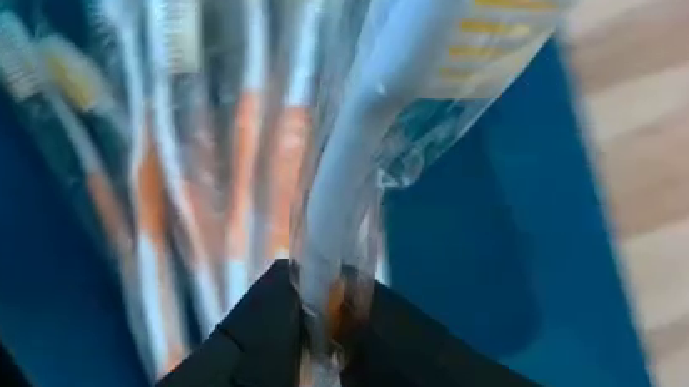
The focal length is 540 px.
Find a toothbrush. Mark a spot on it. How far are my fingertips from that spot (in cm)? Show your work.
Where the fingertips would meet: at (316, 284), depth ≈ 11.0 cm
Toothbrush: at (186, 140), depth ≈ 18.4 cm
Ahead = object depth - fingertip depth = 18.4 - 11.0 = 7.4 cm
Right of the fingertips ≈ -3.8 cm
Down from the fingertips ≈ -3.6 cm
Total distance = sqrt(ahead^2 + right^2 + down^2) = sqrt(7.4^2 + (-3.8)^2 + (-3.6)^2) = 9.1 cm
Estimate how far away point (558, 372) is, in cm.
23.1
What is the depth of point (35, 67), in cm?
19.0
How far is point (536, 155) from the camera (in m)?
0.210
